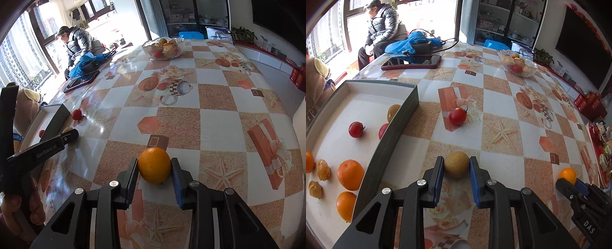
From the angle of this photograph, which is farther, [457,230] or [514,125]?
[514,125]

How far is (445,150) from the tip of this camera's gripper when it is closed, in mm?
19

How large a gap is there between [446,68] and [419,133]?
18.3 centimetres

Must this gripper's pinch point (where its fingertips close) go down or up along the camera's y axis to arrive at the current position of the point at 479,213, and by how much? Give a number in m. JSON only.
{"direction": "down", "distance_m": 0.052}

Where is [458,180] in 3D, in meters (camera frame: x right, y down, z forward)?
(0.002, 0.054, 0.118)

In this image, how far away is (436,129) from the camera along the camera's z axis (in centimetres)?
15.2

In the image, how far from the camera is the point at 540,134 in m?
0.167

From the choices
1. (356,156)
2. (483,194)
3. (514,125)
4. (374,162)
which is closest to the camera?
(483,194)

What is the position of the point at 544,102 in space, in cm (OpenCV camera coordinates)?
(21.8, -6.8, 22.4)

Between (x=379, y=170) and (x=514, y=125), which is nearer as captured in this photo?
(x=379, y=170)

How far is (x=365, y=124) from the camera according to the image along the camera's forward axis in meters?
0.142

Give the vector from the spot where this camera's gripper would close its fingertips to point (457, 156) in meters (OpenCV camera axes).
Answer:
(0.002, -0.009, -0.018)

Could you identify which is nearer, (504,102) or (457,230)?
(457,230)

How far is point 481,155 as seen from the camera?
13.8 centimetres

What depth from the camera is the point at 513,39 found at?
3.788ft

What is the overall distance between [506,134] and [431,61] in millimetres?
245

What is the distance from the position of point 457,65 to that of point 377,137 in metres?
0.242

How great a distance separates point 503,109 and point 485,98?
0.123 feet

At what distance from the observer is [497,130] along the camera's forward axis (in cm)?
16.1

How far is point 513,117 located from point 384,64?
0.341 metres

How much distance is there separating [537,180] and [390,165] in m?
0.189

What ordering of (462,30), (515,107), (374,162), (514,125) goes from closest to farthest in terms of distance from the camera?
(374,162) < (514,125) < (515,107) < (462,30)

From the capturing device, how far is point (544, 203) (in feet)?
0.335

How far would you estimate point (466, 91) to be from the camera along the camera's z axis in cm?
20.2

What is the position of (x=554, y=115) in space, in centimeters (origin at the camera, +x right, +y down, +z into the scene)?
(23.7, -3.7, 20.6)

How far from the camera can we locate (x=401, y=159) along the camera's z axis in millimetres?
125

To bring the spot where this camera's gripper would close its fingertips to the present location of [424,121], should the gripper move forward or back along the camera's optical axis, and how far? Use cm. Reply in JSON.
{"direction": "forward", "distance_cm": 2.8}
